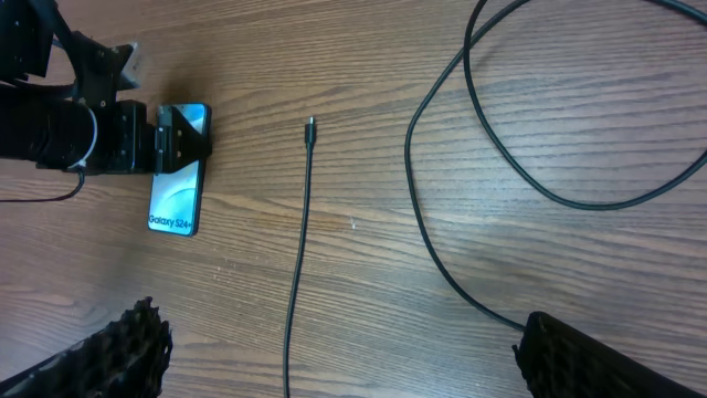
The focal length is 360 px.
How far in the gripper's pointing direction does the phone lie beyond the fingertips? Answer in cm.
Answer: About 31.6cm
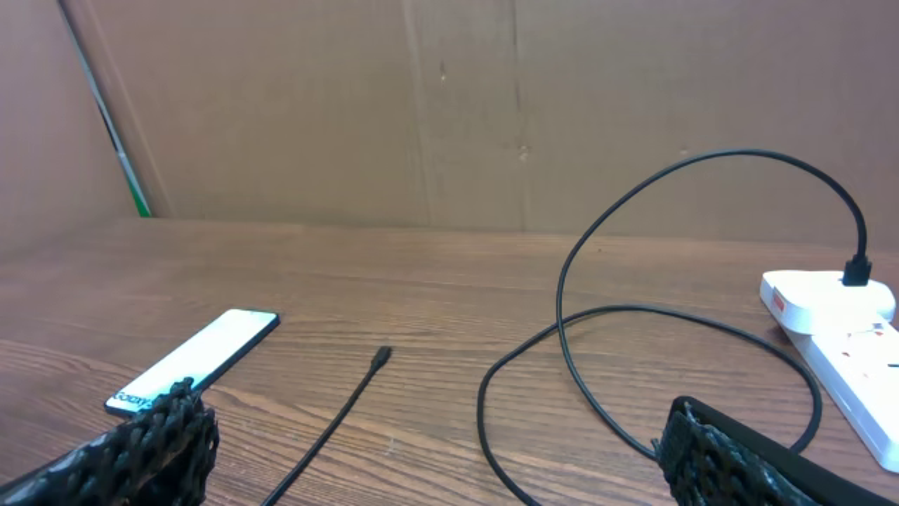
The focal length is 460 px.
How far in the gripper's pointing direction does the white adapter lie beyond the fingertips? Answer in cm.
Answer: About 21.5cm
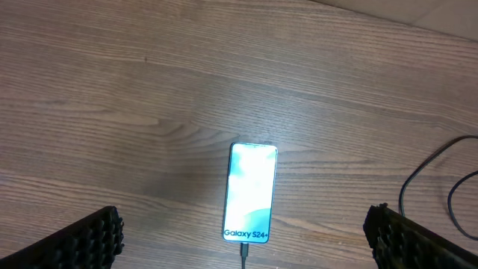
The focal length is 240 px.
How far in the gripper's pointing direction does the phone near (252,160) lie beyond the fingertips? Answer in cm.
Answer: About 26.4cm
